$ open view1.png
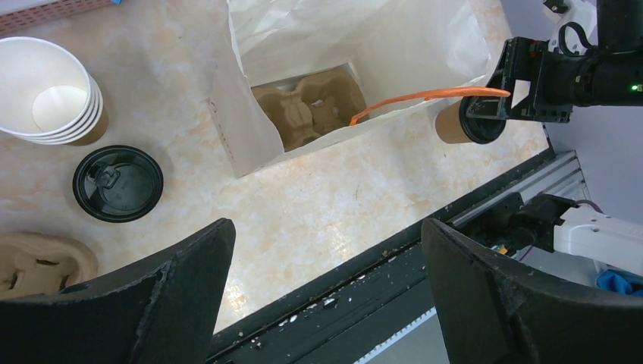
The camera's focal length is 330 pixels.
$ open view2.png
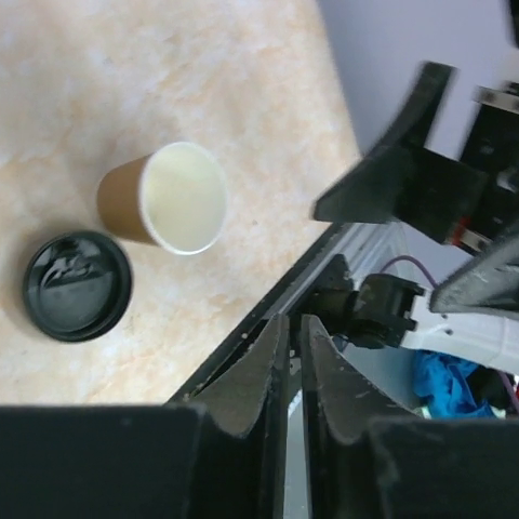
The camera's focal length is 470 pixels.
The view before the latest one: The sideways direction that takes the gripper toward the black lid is left.
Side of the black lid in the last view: left.
